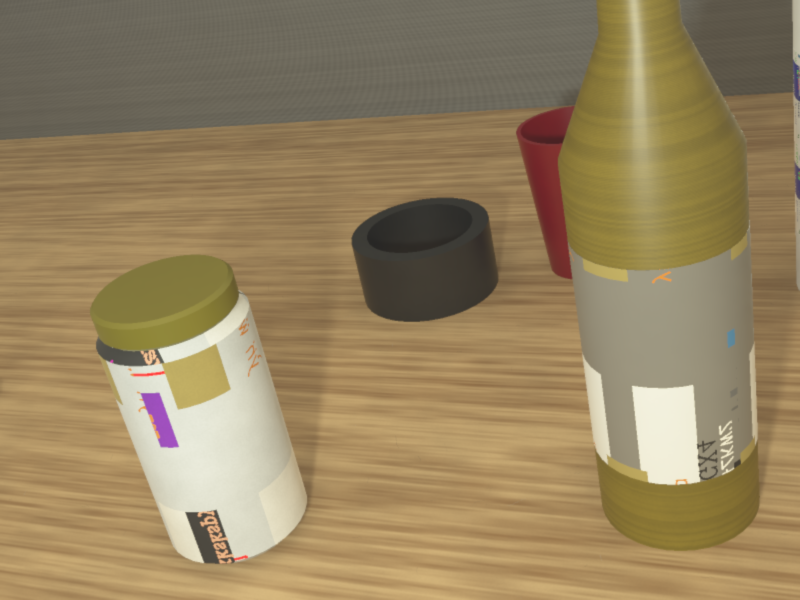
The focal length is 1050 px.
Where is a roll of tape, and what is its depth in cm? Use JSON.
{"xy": [430, 272], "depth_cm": 70.5}
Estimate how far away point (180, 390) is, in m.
0.485
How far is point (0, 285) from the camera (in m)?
0.921
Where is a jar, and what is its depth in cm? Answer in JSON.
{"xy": [200, 407], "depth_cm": 49.1}
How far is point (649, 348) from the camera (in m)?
0.439
